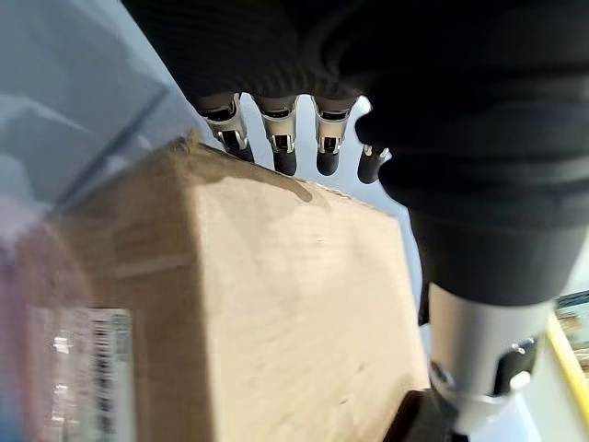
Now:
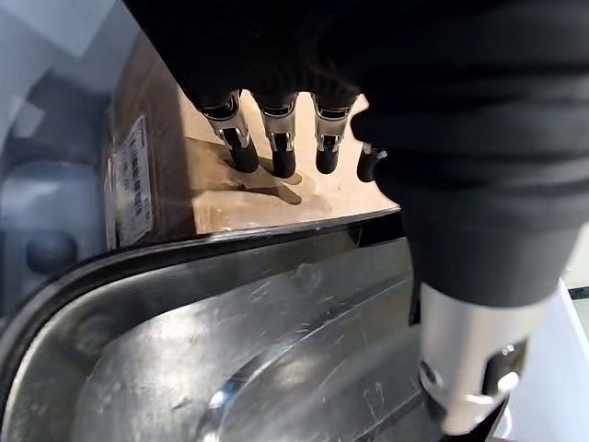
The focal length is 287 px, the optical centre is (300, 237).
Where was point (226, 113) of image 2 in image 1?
on the gripper
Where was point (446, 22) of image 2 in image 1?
on the gripper
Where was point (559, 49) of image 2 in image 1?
on the gripper
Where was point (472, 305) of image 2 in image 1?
on the gripper
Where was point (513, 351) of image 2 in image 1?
on the gripper
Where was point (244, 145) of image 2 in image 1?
on the gripper
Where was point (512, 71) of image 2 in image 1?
on the gripper
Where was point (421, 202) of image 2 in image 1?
on the gripper
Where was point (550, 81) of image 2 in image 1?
on the gripper
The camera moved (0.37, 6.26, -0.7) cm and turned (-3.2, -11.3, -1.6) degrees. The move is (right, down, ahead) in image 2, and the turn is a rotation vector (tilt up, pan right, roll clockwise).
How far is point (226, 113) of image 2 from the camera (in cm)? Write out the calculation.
Match in image 1: it moves with the camera, so can't triangulate
Depth ≈ 13.0 cm
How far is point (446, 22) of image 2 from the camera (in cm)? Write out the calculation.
Match in image 1: it moves with the camera, so can't triangulate
Depth ≈ 4.4 cm
